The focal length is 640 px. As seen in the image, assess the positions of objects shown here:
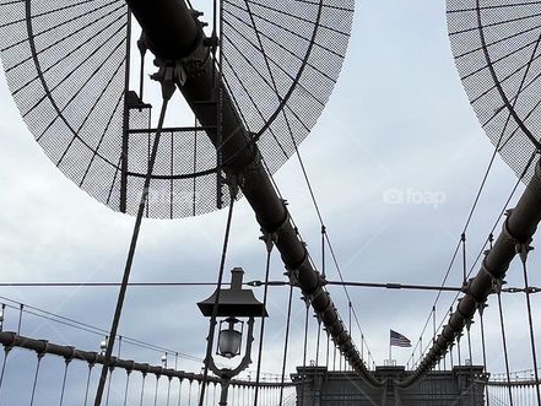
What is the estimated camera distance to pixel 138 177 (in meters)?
6.70

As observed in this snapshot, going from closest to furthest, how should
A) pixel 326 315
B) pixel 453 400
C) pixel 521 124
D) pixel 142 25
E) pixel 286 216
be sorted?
pixel 142 25
pixel 521 124
pixel 286 216
pixel 326 315
pixel 453 400

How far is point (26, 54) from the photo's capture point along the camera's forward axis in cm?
635

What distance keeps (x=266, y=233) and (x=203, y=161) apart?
90.5 inches

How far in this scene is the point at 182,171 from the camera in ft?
22.2

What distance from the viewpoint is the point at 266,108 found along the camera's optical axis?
269 inches

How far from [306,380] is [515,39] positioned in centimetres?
3792

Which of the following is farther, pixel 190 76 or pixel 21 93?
pixel 21 93

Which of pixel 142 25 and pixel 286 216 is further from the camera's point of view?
pixel 286 216

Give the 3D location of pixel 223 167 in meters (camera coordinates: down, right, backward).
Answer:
(-0.33, -0.42, -6.57)

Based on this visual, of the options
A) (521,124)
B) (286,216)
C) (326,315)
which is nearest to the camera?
(521,124)

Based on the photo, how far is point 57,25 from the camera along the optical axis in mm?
6342

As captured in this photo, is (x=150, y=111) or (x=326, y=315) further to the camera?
(x=326, y=315)

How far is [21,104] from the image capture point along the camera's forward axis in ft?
21.4

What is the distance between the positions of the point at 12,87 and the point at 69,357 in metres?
17.3

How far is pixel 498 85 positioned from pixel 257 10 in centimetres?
257

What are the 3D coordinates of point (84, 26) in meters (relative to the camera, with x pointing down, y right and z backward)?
(-1.56, -1.62, -6.41)

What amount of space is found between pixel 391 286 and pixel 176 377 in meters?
18.8

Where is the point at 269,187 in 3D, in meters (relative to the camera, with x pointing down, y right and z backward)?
(-0.17, 0.02, -7.49)

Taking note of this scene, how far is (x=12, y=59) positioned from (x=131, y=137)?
3.84 ft

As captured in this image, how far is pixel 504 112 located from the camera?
6673mm

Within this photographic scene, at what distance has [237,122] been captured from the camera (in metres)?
6.20

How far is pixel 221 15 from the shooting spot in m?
5.96
